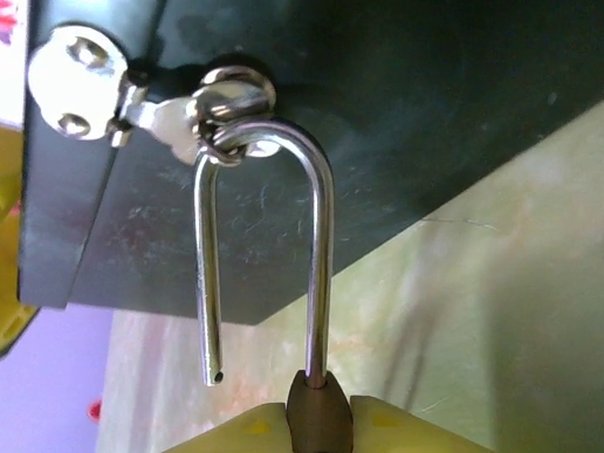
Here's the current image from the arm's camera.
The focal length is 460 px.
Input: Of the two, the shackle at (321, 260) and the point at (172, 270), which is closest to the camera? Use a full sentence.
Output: Measured from the camera, the closer of the shackle at (321, 260) and the point at (172, 270) is the shackle at (321, 260).
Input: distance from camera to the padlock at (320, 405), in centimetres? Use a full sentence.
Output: Seen from the camera, the padlock at (320, 405) lies at a depth of 8.4 centimetres.
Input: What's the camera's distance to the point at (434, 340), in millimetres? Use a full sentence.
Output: Seen from the camera, the point at (434, 340) lies at a depth of 100 millimetres.
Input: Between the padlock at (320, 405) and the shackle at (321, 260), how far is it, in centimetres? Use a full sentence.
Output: A string stretched from the shackle at (321, 260) to the padlock at (320, 405) would measure 2.7 centimetres.
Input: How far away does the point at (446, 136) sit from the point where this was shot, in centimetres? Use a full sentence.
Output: From the lens, the point at (446, 136) is about 8.6 centimetres away.
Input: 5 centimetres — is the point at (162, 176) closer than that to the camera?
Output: no
